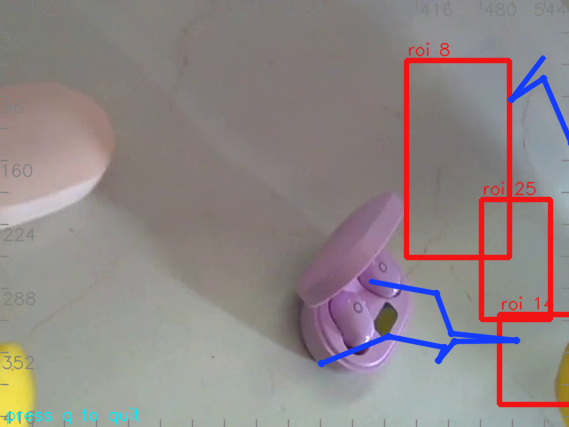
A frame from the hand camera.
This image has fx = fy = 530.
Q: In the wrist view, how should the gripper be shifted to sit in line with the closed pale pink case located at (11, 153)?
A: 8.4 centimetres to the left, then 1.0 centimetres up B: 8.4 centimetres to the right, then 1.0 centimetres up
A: A: 8.4 centimetres to the left, then 1.0 centimetres up
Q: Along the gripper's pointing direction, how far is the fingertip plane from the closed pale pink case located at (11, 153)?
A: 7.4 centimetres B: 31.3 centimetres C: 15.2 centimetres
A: A: 7.4 centimetres
